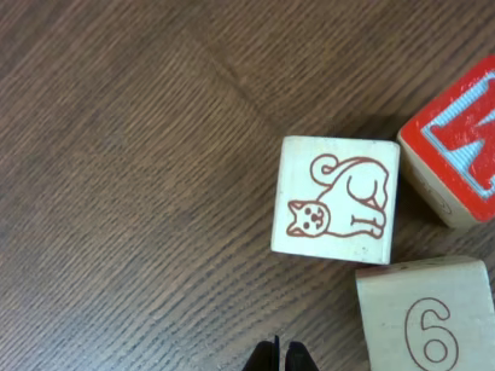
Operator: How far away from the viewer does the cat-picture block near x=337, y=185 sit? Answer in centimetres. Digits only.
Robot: 9.7
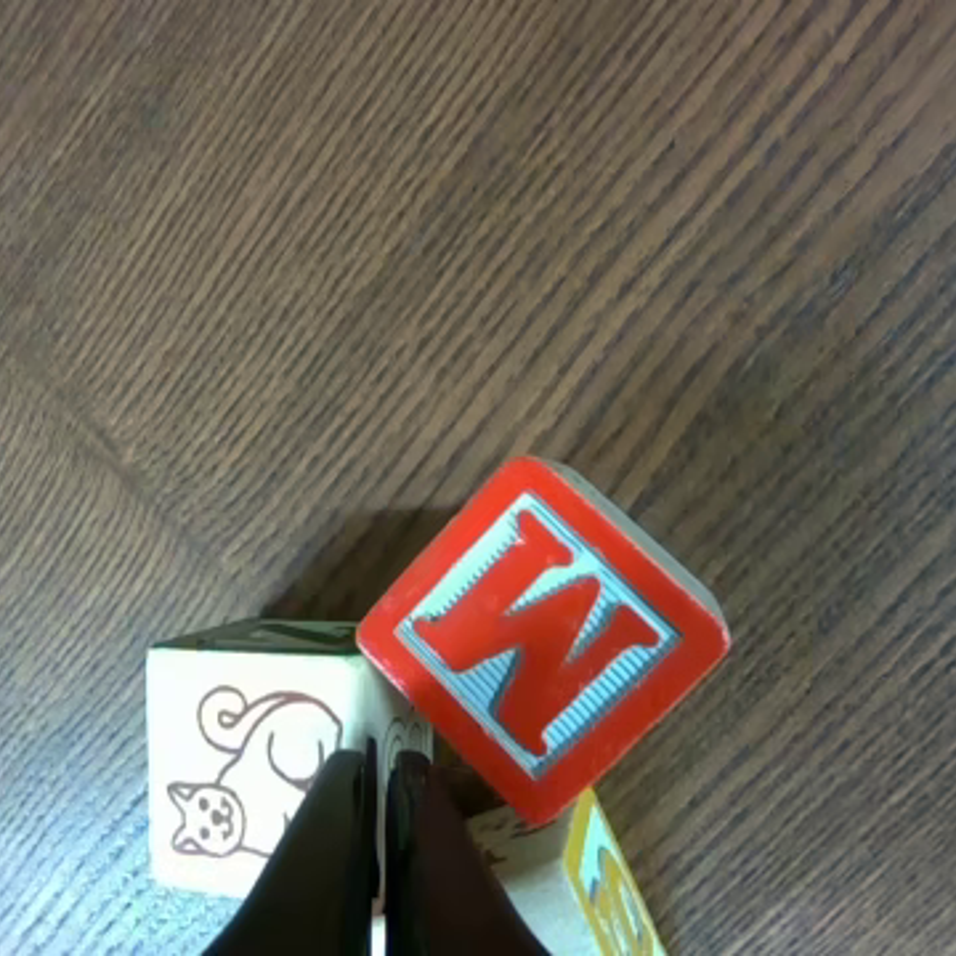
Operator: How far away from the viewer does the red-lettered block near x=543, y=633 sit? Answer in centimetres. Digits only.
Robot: 9.3
